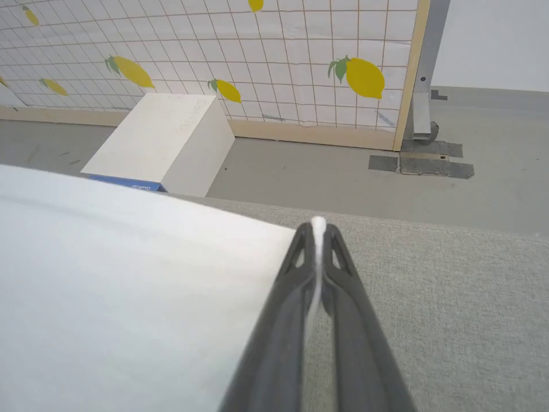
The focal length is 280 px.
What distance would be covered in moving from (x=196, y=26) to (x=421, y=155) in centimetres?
60.1

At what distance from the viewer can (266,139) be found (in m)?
0.84

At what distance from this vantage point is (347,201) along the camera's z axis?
65.9cm

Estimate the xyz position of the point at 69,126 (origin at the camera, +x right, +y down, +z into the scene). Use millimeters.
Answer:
(-761, -298, 1115)

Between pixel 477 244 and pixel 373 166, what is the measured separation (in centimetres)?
52.5

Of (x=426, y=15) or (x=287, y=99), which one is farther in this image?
(x=287, y=99)

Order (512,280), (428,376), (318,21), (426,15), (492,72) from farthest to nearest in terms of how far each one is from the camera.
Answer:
(492,72)
(318,21)
(426,15)
(512,280)
(428,376)

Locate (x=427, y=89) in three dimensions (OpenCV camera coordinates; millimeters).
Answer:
(398, -304, 687)

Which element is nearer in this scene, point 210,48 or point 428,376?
point 428,376

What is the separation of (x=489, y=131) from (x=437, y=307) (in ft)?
2.43

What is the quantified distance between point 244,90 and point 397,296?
0.65m

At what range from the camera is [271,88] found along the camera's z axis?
0.68 metres

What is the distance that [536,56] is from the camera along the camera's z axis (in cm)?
55.7

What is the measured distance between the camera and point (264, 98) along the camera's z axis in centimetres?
71.1

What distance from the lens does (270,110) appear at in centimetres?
73.7

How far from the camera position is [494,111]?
71.6cm

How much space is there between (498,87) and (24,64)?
1.35 m

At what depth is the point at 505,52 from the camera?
575 mm

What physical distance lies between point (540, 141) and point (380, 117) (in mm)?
428

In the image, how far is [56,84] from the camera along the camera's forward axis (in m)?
0.93

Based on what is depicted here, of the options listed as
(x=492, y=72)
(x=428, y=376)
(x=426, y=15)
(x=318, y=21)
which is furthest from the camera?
(x=492, y=72)

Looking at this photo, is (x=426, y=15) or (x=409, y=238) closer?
(x=409, y=238)

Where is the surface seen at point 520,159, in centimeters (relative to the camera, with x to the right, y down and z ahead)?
(59.9, -11.3, 61.2)
